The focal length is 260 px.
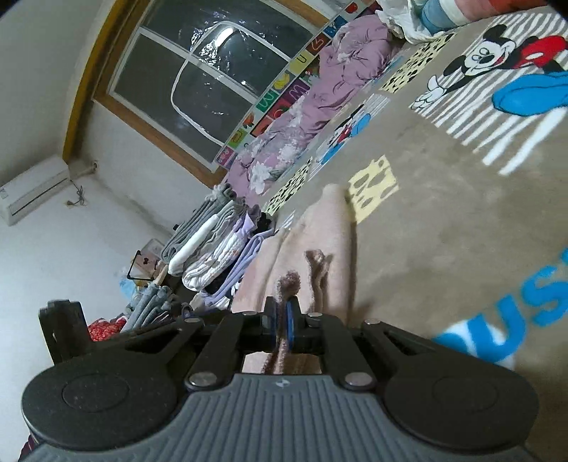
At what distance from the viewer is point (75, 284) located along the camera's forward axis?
153.1cm

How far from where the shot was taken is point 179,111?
5.726 feet

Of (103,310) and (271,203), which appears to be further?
(103,310)

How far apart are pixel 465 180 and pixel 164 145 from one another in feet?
7.220

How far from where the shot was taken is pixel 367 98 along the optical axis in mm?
757

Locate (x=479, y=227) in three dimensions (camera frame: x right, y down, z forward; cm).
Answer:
(12.1, -0.8, 12.8)

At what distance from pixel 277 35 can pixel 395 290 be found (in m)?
1.785

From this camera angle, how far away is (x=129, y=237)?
2098mm

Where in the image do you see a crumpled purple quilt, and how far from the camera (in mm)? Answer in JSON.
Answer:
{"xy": [312, 106], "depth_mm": 1268}

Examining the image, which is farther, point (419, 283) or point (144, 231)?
point (144, 231)

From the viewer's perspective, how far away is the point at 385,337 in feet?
0.249

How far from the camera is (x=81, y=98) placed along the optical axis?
161.6cm

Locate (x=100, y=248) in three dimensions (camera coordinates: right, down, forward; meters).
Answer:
(-1.501, 0.071, 1.839)

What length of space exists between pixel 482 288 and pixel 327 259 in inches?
5.61

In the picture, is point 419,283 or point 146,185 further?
point 146,185

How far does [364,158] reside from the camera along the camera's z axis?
398 mm

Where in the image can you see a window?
(198, 78)

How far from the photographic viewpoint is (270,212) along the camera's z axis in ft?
2.749

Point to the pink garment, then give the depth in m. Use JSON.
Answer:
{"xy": [319, 227], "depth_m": 0.296}

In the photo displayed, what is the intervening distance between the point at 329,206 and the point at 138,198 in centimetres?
245.1
